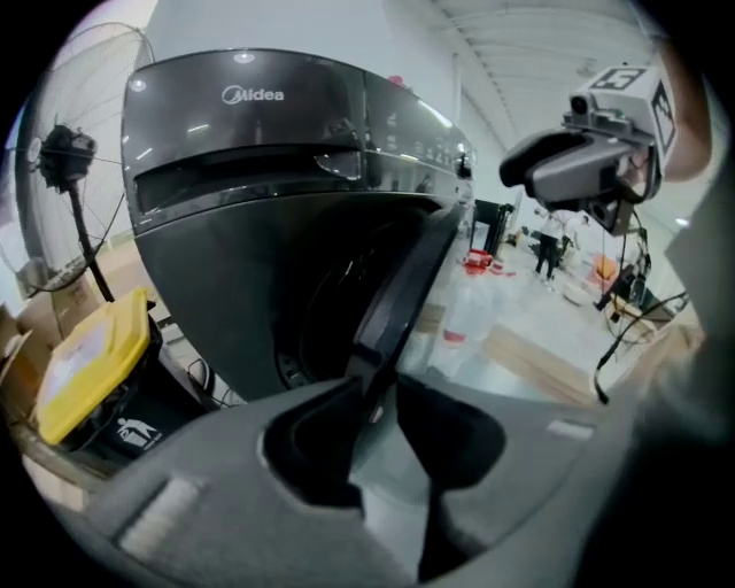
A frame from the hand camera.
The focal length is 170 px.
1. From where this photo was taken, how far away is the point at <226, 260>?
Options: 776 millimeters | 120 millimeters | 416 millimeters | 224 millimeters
120 millimeters
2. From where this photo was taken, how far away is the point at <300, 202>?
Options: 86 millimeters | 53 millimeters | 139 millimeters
139 millimeters
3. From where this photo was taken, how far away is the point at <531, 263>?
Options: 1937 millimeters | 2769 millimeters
2769 millimeters
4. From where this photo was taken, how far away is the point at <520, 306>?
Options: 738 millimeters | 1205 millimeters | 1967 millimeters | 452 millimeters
1205 millimeters
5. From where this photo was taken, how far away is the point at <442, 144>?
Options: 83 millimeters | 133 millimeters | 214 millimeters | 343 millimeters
214 millimeters
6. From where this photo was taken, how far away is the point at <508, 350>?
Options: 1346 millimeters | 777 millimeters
777 millimeters
